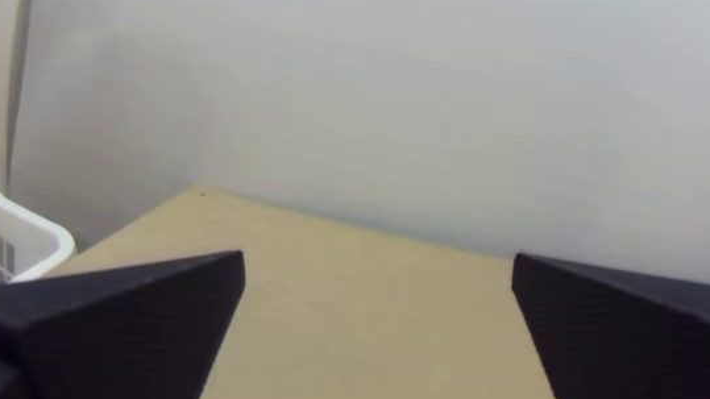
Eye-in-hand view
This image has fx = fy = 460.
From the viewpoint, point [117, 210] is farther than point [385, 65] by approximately 8.7 centimetres.
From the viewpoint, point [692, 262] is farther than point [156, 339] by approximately 52.1 centimetres.
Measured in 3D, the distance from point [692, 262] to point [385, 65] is 58.5 centimetres.
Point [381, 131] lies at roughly 56.4 centimetres from the camera.
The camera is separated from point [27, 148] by 61.8 centimetres.
